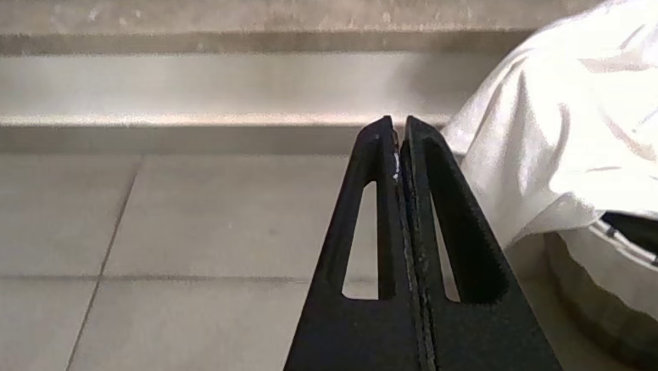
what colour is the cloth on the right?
white
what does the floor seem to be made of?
large tiles
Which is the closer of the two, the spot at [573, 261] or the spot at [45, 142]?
the spot at [573, 261]
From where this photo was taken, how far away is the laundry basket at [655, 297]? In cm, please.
50.8 cm
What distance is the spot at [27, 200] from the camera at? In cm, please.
95.9 cm
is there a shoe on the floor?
no, there's no shoe in view.
